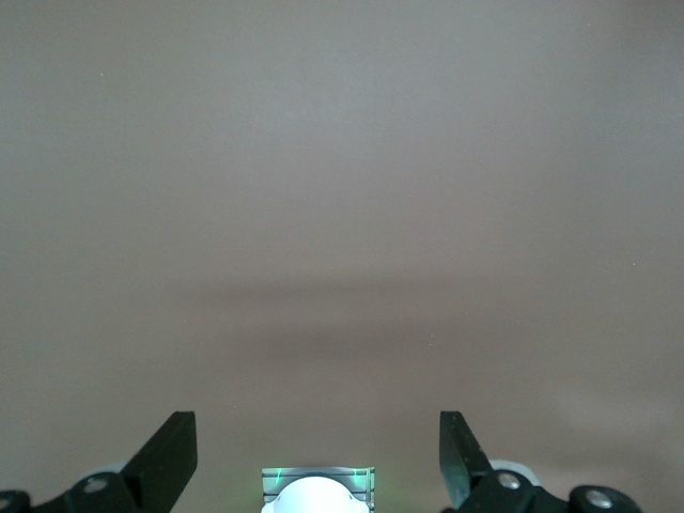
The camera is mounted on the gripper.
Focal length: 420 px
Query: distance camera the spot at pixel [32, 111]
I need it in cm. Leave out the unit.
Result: 58.3
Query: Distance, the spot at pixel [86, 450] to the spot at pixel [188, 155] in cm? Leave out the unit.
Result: 52.8
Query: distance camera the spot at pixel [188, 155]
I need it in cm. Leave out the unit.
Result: 60.2
